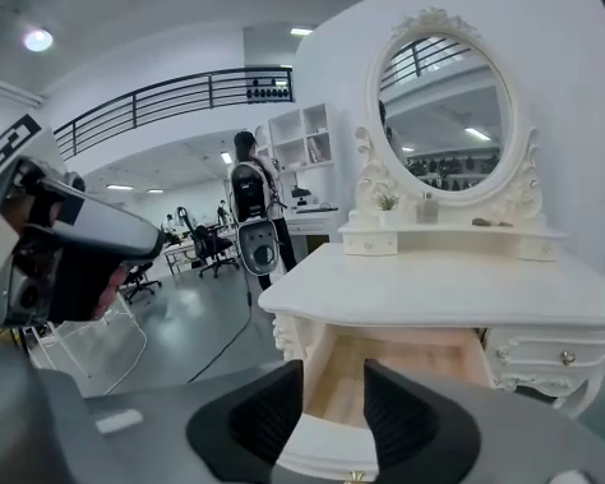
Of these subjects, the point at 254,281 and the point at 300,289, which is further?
the point at 254,281

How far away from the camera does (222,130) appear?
3377 millimetres

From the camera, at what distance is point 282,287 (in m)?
0.482

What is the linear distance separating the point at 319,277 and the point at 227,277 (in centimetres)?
272.0

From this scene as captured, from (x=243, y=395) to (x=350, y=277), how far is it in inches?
17.41

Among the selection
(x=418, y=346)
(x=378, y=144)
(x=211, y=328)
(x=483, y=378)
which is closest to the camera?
(x=483, y=378)

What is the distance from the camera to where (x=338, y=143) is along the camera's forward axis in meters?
1.974

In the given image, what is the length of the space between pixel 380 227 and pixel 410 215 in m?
0.120

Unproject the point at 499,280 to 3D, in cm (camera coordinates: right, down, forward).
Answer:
(46.0, 7.9, 30.9)

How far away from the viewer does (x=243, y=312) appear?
182.8cm

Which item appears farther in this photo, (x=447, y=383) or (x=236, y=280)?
(x=236, y=280)

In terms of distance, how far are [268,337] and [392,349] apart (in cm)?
122.4

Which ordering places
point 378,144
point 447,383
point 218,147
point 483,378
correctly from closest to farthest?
point 447,383 → point 483,378 → point 378,144 → point 218,147

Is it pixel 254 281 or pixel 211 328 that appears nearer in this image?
pixel 211 328

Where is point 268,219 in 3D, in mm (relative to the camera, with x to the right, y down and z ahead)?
(-278, -189, 1593)

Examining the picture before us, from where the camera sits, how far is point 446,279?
37.5cm

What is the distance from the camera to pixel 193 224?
292.3 cm

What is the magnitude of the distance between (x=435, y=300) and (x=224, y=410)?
392 millimetres

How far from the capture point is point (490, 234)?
1.342ft

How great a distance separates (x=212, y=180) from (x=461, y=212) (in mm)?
5334

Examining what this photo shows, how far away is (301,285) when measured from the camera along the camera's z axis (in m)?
0.478

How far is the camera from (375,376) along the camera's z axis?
7.9 centimetres

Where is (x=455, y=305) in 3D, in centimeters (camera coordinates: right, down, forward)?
(28.3, 11.5, 28.0)
